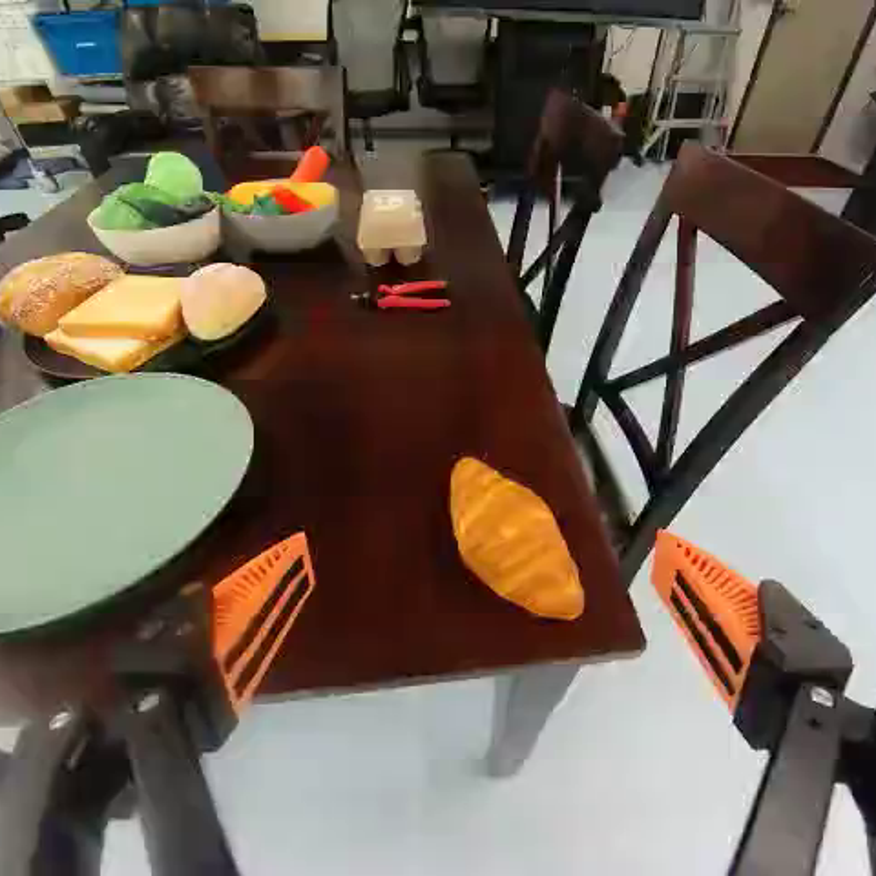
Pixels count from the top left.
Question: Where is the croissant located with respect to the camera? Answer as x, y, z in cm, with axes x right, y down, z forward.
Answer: (1.9, 5.8, 27.6)

